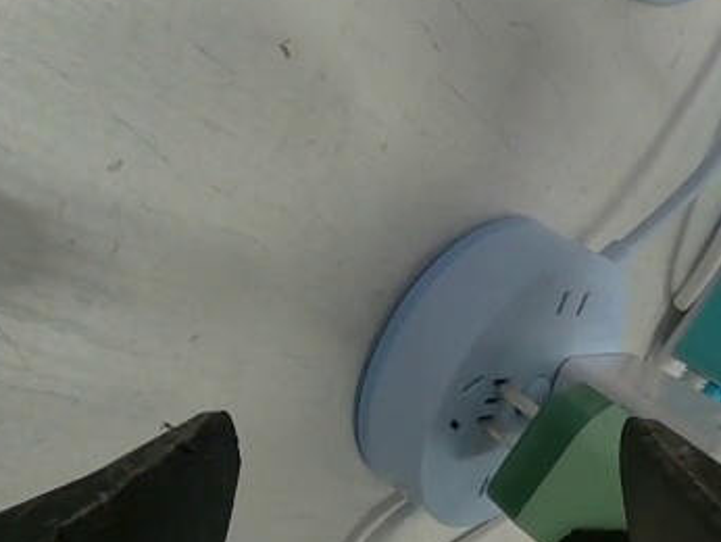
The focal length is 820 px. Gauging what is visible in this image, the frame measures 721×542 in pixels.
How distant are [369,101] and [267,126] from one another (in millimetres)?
29

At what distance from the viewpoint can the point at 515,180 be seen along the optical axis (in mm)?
253

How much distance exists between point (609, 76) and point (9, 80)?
0.607ft

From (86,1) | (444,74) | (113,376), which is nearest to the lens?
(86,1)

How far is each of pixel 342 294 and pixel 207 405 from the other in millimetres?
46

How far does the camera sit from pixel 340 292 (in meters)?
0.221

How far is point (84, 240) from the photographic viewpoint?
0.546 ft

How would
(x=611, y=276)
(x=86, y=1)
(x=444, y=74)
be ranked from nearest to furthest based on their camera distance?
(x=86, y=1) → (x=444, y=74) → (x=611, y=276)

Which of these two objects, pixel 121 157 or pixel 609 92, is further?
pixel 609 92

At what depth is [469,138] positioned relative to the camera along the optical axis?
23.0 cm

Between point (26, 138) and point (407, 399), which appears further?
point (407, 399)

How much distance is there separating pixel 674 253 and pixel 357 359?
189 mm

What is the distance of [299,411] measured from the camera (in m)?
0.230

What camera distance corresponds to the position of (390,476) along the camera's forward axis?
25.2 cm

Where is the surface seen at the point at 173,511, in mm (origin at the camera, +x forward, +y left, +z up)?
(119, 27, -35)

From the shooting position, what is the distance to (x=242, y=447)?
22.1 centimetres

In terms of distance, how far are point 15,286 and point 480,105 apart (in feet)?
0.420

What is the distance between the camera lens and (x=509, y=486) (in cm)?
22.4

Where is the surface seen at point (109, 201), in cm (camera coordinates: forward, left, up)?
(16.6, 4.8, 1.3)

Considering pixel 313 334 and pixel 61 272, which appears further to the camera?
pixel 313 334

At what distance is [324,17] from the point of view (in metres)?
0.182

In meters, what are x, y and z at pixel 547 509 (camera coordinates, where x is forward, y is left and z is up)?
(0.218, -0.052, -0.066)

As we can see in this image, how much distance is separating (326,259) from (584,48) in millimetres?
107
